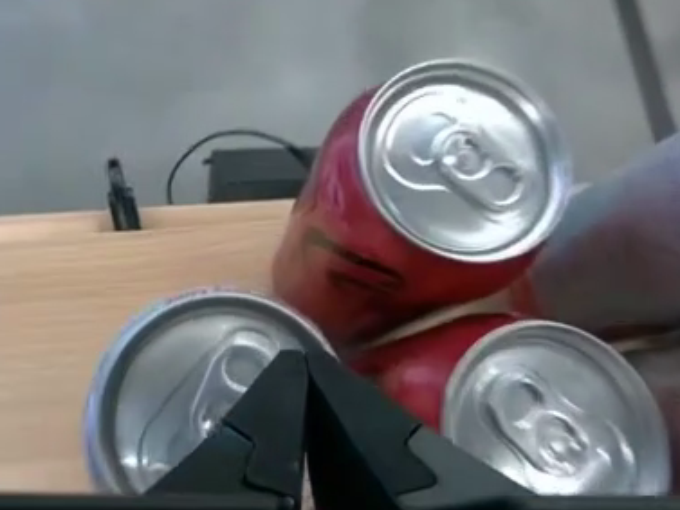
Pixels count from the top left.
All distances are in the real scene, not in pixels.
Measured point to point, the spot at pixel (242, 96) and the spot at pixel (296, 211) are 127 cm apart.
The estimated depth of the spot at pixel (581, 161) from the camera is 158 cm.
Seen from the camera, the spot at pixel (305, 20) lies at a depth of 149 cm.
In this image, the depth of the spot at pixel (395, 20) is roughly 156 cm.
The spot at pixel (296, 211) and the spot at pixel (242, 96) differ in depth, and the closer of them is the spot at pixel (296, 211).
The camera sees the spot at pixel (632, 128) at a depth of 165 cm.
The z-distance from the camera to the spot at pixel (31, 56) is 128 cm.
